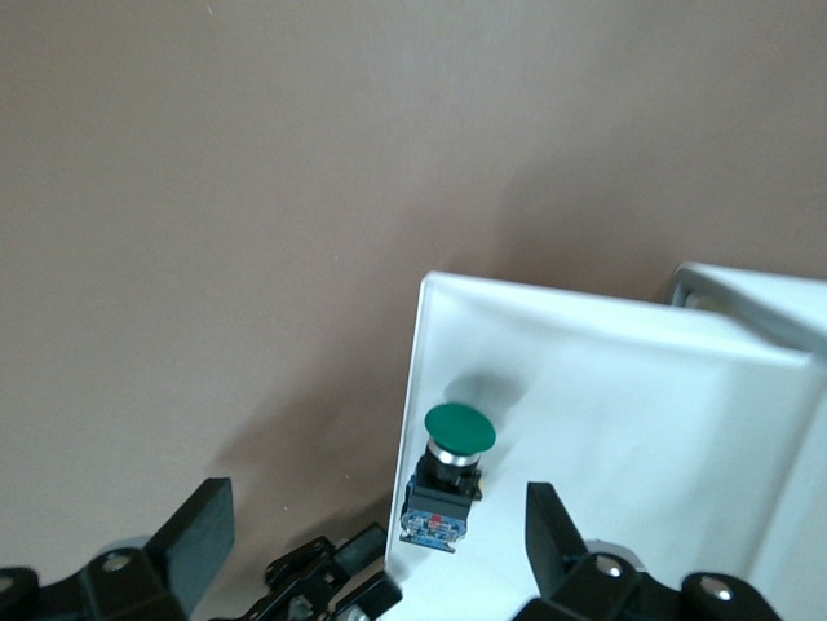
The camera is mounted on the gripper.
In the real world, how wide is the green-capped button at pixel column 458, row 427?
3.7 cm
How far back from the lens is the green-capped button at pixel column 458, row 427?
27.2 cm
